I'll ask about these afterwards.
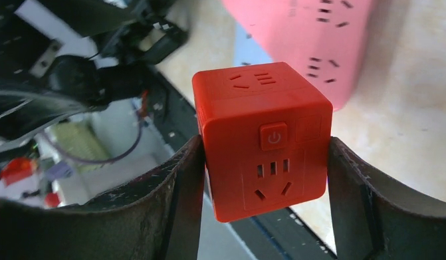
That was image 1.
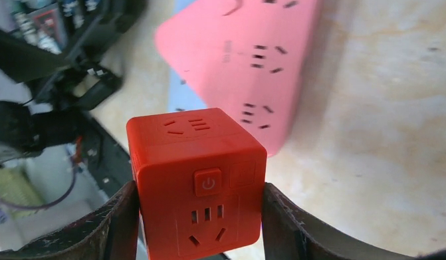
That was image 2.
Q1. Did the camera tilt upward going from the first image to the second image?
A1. yes

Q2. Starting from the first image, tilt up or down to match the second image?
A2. up

